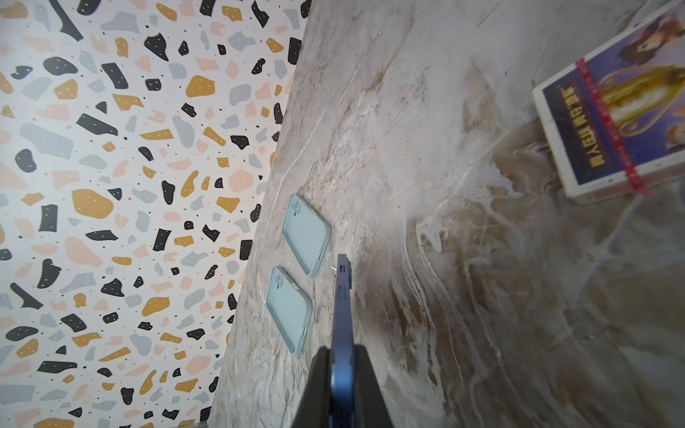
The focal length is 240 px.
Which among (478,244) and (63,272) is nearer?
(478,244)

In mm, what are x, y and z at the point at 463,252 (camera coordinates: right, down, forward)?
(84, 19, 162)

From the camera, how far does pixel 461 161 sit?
0.576ft

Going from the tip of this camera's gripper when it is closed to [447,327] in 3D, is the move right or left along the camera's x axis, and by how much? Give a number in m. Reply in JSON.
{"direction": "right", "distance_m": 0.073}

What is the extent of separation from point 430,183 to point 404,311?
98 millimetres

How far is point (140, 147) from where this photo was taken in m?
0.514

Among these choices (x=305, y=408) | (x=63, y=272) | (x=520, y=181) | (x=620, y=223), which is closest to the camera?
(x=305, y=408)

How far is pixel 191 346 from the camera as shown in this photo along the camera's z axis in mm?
660

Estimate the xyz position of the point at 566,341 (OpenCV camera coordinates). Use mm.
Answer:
(108, 53, 114)

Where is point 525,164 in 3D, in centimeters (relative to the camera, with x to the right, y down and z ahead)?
(11.0, -3.2, 14.1)

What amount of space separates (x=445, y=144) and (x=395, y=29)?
17.0cm

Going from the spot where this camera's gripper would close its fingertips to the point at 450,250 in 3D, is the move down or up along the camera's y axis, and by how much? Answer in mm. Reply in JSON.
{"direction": "up", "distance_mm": 32}

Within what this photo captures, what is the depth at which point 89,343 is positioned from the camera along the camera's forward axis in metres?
0.547

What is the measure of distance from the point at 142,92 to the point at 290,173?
347mm

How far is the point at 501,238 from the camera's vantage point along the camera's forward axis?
0.145m

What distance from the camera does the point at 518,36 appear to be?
0.158 m

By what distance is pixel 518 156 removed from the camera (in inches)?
5.71

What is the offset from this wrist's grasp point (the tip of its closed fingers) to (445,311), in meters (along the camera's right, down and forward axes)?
(0.073, 0.006, 0.070)

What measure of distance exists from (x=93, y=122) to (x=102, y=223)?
7.53 inches

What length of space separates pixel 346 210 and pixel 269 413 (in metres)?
0.315

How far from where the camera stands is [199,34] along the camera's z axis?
1.684 ft

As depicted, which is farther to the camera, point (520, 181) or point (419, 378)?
point (419, 378)

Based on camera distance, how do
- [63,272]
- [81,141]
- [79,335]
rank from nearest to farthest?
[81,141]
[63,272]
[79,335]

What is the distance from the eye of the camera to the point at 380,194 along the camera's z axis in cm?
24.4

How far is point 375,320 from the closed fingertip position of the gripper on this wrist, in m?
0.130

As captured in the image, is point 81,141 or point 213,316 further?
point 213,316
